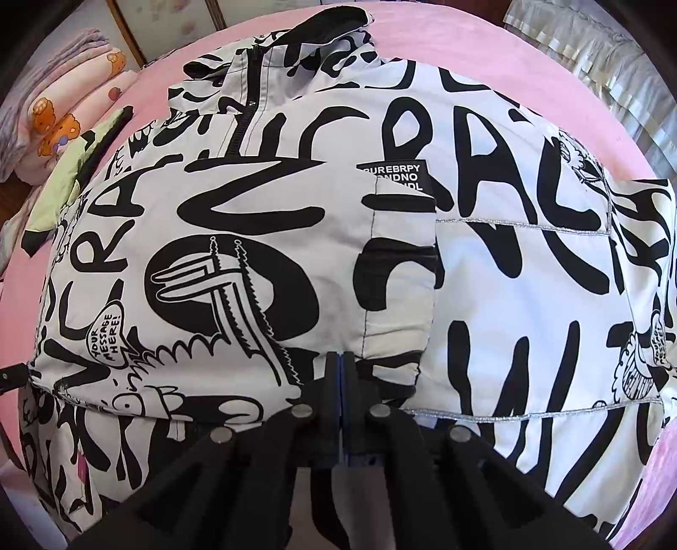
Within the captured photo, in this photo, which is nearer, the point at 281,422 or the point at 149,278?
the point at 281,422

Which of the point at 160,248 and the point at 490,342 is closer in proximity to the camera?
the point at 490,342

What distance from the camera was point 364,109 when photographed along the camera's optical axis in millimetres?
166

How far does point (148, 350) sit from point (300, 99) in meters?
0.231

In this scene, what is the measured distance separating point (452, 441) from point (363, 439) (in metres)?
0.027

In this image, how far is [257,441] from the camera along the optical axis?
0.205 ft

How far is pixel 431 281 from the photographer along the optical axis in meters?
0.117

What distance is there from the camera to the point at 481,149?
13.6cm

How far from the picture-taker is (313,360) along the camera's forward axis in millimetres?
124

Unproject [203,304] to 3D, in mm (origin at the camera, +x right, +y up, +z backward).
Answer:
(-70, -7, -123)

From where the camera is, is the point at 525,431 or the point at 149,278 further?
the point at 149,278

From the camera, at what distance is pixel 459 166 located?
13.6cm

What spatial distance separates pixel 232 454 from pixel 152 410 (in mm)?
110

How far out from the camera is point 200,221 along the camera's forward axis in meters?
0.136

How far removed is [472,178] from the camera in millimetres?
132

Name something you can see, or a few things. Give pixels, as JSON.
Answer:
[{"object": "frilled bed skirt", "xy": [593, 46]}]

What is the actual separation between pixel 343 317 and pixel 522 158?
0.160 metres

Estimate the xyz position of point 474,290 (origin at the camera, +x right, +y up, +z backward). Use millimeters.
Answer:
(64, 0, -110)
